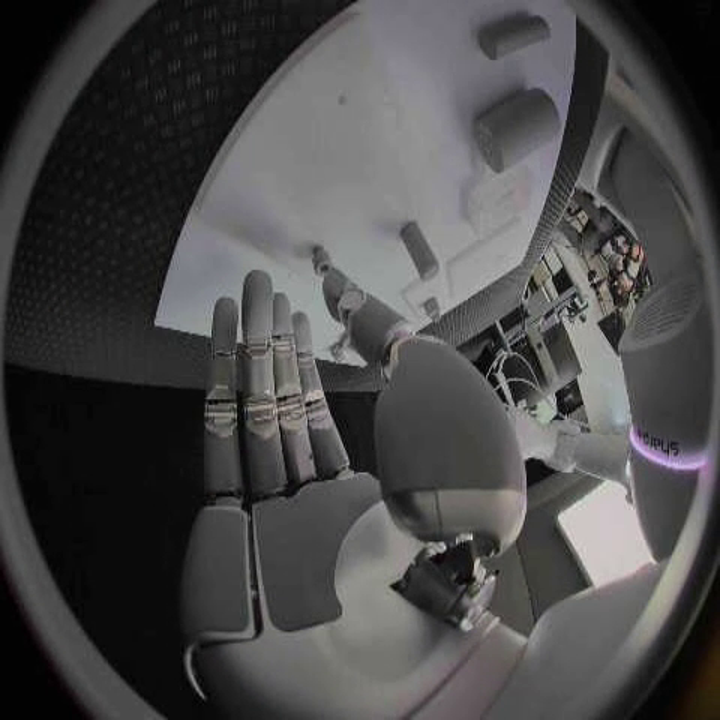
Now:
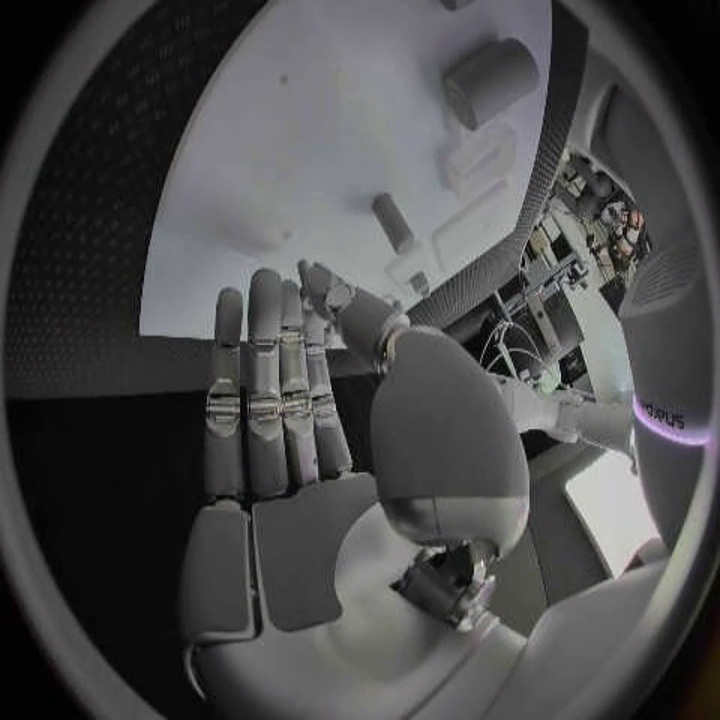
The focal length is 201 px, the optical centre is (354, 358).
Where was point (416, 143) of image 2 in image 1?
[444, 176]
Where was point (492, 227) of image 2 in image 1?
[502, 259]
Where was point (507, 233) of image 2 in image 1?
[515, 265]
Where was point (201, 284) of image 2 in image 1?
[224, 283]
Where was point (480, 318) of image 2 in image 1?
[481, 346]
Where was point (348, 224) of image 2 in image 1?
[374, 245]
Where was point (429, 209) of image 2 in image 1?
[448, 238]
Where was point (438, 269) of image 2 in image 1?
[449, 295]
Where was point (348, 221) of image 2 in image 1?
[374, 242]
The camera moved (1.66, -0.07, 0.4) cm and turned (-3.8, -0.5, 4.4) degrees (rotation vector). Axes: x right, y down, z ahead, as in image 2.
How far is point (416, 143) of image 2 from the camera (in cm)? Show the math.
Match in image 1: (444, 176)
Lens distortion: too large to triangulate
Depth by eye: about 10.7 cm
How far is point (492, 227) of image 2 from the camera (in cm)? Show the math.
Match in image 1: (502, 259)
Lens distortion: too large to triangulate
Depth by eye: about 23.8 cm
